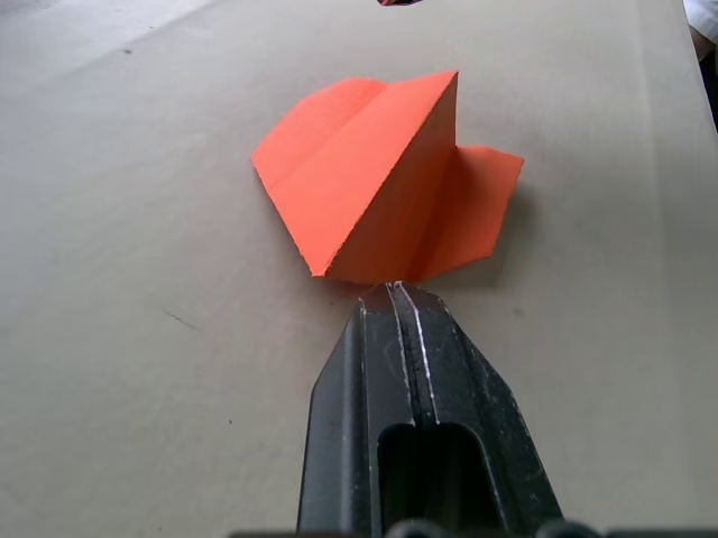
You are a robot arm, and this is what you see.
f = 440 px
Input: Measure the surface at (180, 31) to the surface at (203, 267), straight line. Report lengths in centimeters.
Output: They're about 15.3 cm apart.
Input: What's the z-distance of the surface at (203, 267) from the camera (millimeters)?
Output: Maybe 151 mm.
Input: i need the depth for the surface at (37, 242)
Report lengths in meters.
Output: Depth: 0.142 m.
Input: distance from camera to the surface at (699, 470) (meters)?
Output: About 0.144 m.
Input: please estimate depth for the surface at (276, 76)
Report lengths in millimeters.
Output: The depth is 226 mm.
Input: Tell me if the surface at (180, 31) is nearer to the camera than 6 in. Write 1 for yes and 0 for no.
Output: 0
